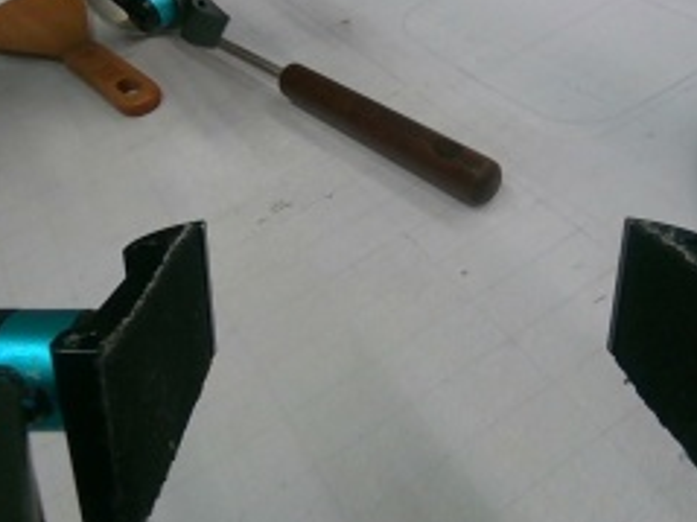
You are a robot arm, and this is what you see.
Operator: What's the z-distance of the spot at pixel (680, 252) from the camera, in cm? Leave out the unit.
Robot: 8.9
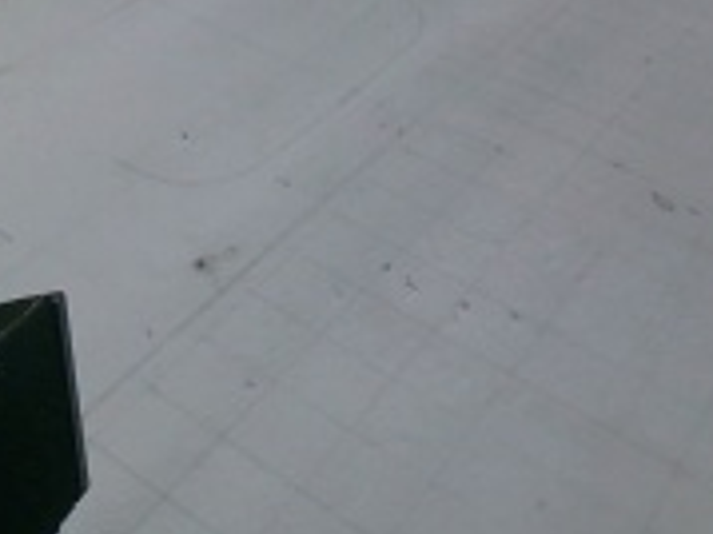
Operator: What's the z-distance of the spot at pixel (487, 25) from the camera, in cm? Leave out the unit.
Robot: 34.2
